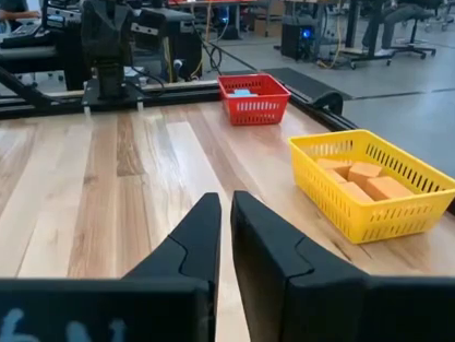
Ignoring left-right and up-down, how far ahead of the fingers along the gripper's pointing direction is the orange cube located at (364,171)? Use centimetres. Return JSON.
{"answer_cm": 27.6}
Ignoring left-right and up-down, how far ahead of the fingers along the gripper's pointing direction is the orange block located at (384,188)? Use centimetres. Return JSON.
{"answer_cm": 23.6}
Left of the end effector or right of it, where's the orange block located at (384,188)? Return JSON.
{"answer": "right"}
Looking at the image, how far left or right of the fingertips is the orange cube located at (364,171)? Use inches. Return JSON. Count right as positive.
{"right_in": 7.4}
